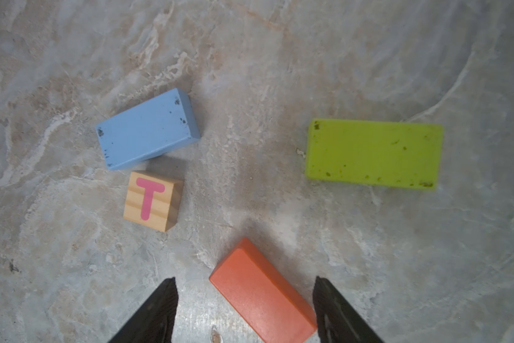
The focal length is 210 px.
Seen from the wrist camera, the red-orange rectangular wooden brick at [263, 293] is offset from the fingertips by 1.2 cm to the right.
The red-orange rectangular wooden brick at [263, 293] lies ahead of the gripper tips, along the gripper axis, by 1.5 cm.
